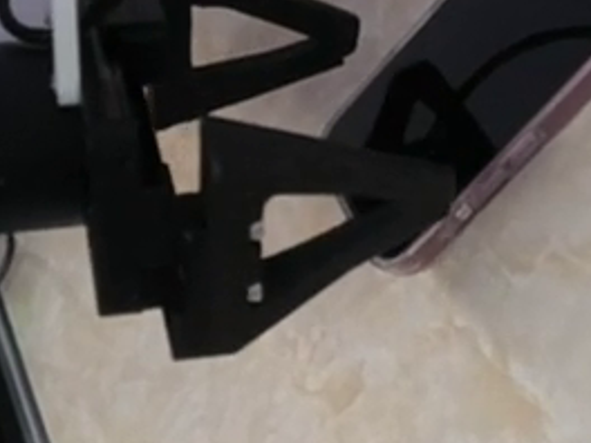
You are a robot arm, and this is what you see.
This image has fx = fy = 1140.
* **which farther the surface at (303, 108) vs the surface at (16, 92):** The surface at (303, 108)
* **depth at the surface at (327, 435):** 38.0 cm
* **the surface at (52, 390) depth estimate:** 52.9 cm
